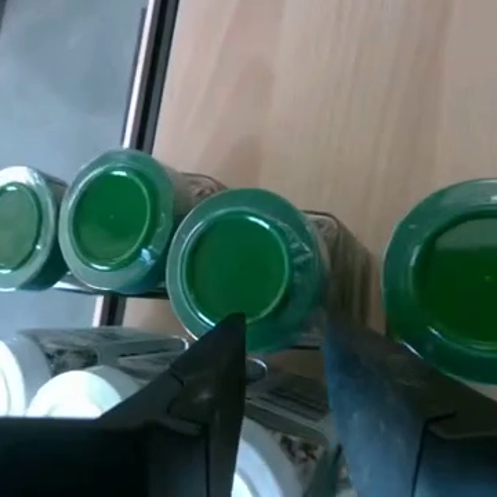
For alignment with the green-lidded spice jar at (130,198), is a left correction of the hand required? Yes
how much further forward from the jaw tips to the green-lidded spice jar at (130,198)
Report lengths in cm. 3.5 cm
